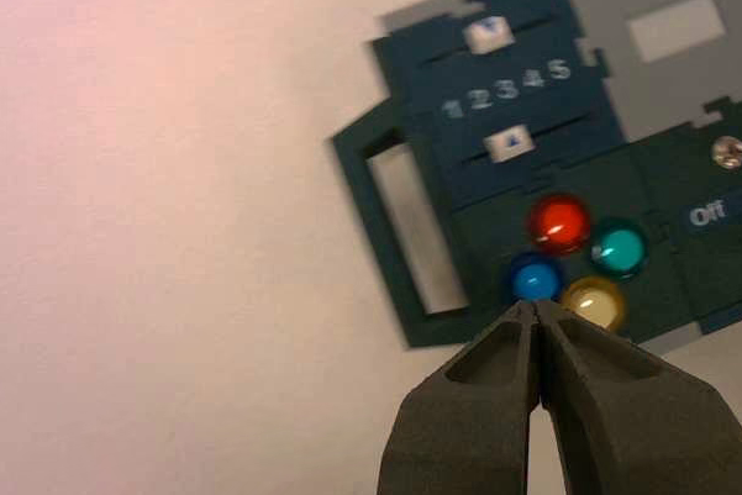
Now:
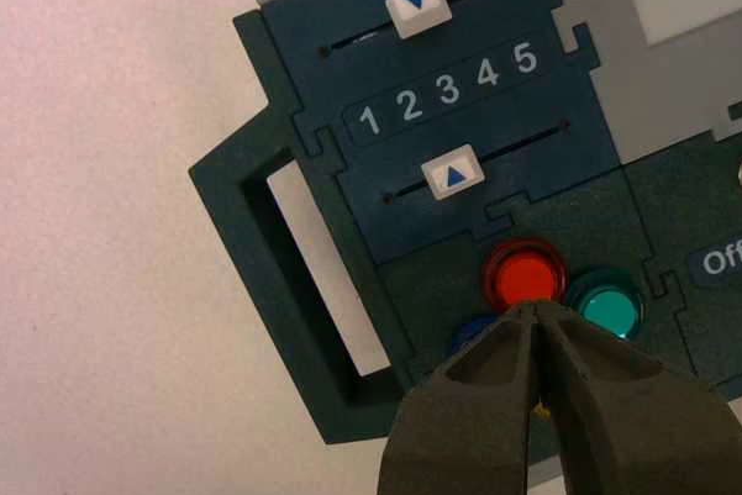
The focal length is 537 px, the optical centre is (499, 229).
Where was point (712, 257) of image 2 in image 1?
[699, 212]
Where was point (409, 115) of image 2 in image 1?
[482, 105]
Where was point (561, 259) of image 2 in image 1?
[586, 210]
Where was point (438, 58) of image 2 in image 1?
[502, 69]
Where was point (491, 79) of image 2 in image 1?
[539, 83]
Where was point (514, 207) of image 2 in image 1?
[552, 171]
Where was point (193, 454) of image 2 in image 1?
[279, 403]
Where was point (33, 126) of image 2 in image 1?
[194, 135]
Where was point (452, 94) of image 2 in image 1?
[512, 92]
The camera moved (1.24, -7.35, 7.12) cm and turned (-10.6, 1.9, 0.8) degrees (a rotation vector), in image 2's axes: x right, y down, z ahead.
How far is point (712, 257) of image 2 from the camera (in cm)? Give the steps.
Match in image 1: (699, 212)
Lens distortion: small
Corrected for the turn = (699, 212) rotated by (10.6, -1.9, -0.8) degrees = (682, 109)
Shift in y = 109 - 257 = -148 px
Pixels from centre = 109 - 229 = -120 px
Depth = (focal length × move down - pixels from centre × move ahead) / shift = (537 × (-7.35) - (-120) × 7.12) / (-148) = (-3946.95 - (-854.4)) / (-148) = -3092.55 / (-148) = 20.9 cm
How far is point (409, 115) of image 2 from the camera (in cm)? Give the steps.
Match in image 1: (482, 105)
Lens distortion: small
Corrected for the turn = (482, 105) rotated by (10.6, -1.9, -0.8) degrees = (460, -6)
Shift in y = -6 - 115 = -121 px
Pixels from centre = -6 - 229 = -235 px
Depth = (focal length × move down - pixels from centre × move ahead) / shift = (537 × (-7.35) - (-235) × 7.12) / (-121) = (-3946.95 - (-1673.2)) / (-121) = -2273.75 / (-121) = 18.8 cm
